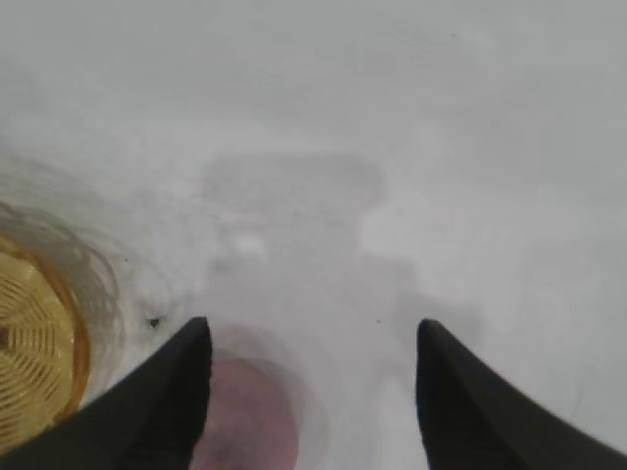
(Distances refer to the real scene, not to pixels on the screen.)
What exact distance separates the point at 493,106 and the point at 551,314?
107 mm

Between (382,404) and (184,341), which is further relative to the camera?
(382,404)

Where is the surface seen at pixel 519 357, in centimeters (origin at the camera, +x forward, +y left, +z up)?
(24.8, -10.0, -6.5)

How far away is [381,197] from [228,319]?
0.313 feet

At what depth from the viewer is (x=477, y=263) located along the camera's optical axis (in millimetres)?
248

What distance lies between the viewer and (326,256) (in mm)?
245

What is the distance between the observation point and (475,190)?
0.248 metres

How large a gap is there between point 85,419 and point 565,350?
23.5 cm

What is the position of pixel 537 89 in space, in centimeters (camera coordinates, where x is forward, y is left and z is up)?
(25.1, -10.9, 6.7)

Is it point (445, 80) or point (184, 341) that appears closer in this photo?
point (184, 341)

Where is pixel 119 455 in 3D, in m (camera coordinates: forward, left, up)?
(0.068, 0.026, -0.031)

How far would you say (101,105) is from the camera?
242 mm

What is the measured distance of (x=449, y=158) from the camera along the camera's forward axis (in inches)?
9.77

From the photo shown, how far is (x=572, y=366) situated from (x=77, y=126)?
267mm

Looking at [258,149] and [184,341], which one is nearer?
[184,341]

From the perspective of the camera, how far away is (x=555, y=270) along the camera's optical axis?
25.0 centimetres

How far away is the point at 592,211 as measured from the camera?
0.251 meters

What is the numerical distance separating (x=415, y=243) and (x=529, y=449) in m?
0.179

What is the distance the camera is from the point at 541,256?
0.249m

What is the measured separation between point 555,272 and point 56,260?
24.2cm

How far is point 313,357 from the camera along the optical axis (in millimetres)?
245
